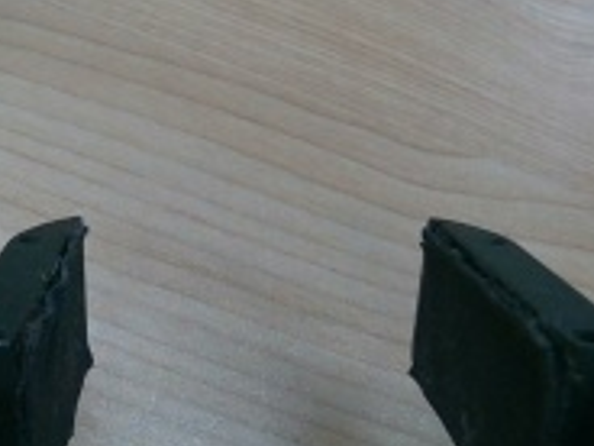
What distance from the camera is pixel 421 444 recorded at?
0.126 metres

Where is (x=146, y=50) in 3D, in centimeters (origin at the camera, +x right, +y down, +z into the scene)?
(-3.5, -4.0, 16.0)

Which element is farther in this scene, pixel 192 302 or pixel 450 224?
pixel 192 302

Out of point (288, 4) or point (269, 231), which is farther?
point (288, 4)

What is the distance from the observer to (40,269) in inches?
3.14

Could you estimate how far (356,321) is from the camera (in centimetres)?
13.6

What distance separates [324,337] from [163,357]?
3.0cm

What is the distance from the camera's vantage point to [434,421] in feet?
0.423

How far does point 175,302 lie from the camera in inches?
5.10

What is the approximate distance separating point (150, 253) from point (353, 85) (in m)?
0.065

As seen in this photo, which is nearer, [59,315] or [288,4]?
[59,315]

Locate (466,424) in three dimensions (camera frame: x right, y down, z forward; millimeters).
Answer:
(20, 25, 90)

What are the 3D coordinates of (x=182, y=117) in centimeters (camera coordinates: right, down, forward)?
(-2.5, -2.3, 15.2)

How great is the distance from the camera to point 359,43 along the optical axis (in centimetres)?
17.5

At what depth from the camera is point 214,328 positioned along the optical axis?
0.128 m

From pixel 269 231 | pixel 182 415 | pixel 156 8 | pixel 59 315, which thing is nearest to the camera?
pixel 59 315

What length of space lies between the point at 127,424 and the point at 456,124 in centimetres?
10.0

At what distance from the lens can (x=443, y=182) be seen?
0.158m

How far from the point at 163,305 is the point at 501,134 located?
0.089 m

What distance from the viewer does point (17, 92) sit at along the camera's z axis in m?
0.146

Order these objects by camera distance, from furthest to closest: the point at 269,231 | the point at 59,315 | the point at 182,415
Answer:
the point at 269,231 > the point at 182,415 > the point at 59,315

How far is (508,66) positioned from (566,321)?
118 mm

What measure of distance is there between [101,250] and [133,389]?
0.092 feet
